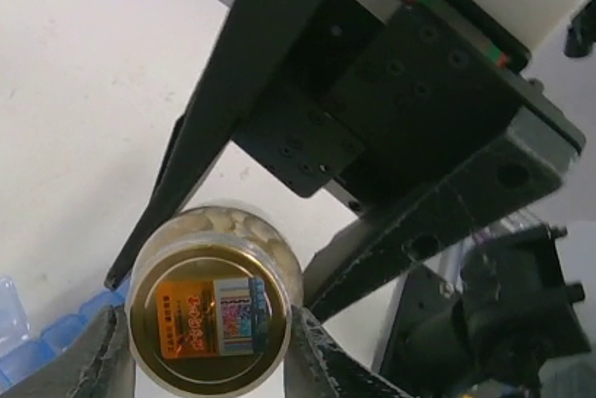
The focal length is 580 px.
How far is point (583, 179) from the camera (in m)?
0.634
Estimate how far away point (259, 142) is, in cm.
21.7
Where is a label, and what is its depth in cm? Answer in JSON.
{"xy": [206, 318], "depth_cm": 13.5}
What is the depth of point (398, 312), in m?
0.486
